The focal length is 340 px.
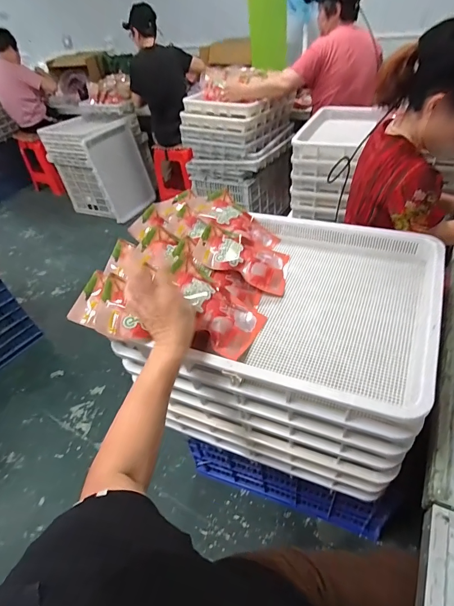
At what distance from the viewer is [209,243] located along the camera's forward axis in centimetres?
79.0

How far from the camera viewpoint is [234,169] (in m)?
2.181

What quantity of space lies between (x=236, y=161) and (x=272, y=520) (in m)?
1.919

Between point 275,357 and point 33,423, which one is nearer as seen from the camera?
point 275,357

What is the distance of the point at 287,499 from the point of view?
43.40 inches

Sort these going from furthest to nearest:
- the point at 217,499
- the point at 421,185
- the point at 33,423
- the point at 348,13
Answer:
the point at 348,13 → the point at 33,423 → the point at 217,499 → the point at 421,185

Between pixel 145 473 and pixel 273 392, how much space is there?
9.64 inches

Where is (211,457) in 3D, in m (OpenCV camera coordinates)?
(-0.051, 0.545, 1.141)

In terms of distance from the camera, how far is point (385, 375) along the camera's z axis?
22.31 inches

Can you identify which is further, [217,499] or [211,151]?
[211,151]

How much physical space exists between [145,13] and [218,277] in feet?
7.880

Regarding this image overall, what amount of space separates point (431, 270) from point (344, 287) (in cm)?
18.0

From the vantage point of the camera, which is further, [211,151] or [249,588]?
[211,151]

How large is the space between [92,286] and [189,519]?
89.9cm

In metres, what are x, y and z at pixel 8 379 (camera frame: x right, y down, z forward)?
(-1.084, 0.393, 1.739)

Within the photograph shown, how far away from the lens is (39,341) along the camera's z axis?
1894 mm

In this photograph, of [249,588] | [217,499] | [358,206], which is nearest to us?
[249,588]

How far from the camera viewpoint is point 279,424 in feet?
2.092

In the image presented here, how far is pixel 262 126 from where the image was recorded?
2105 millimetres

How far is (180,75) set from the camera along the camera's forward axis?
2.471m

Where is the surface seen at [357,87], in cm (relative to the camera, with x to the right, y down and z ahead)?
(71.9, -115.8, 189.0)

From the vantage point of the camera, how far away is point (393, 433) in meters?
0.488

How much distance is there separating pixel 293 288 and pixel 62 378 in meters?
1.477
